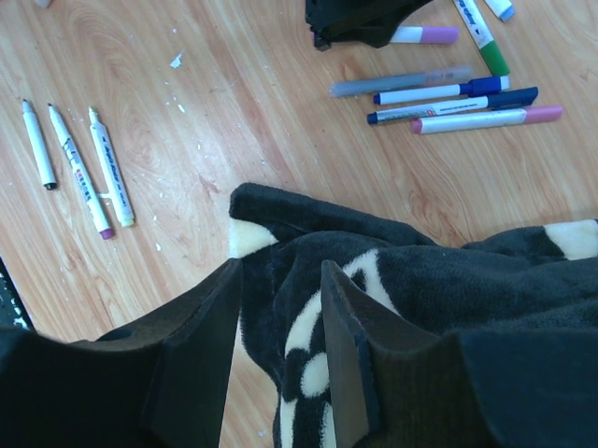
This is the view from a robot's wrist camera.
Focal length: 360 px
- What's the range from the camera to the black flowered blanket at [440, 271]?
- 21.4 cm
- From the camera, how far is the spot at pixel [507, 36]?
- 31.0 cm
- Along the viewing direction, how far away is the spot at pixel [186, 302]?
- 9.7 cm
- How far off is the spot at pixel [300, 87] from whoever took this picture?
- 31.8 cm
